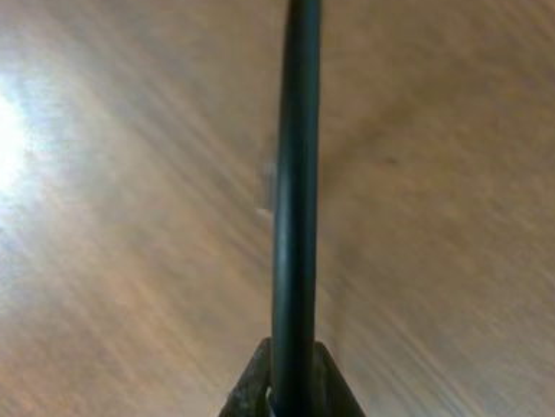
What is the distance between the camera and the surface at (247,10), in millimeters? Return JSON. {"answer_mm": 232}
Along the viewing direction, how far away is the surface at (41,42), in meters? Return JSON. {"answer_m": 0.261}
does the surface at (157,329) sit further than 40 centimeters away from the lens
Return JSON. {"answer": false}
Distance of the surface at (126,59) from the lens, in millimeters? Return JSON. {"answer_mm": 250}
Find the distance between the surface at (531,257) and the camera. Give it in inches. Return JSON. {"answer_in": 8.5}
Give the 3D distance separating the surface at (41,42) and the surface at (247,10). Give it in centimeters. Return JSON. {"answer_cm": 12.0}
